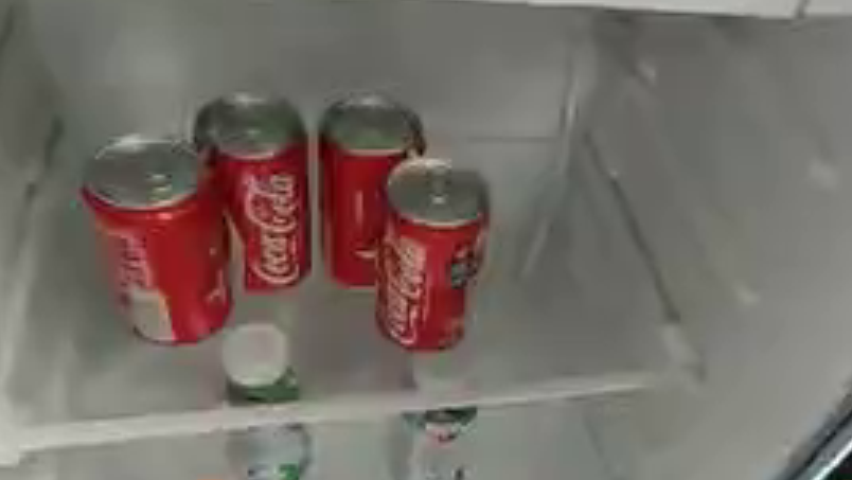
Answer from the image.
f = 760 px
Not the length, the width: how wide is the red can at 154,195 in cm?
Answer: 5.5cm
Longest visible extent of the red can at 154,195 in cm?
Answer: I'd guess 10.6cm.
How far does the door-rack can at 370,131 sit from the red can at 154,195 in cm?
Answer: roughly 11.5cm
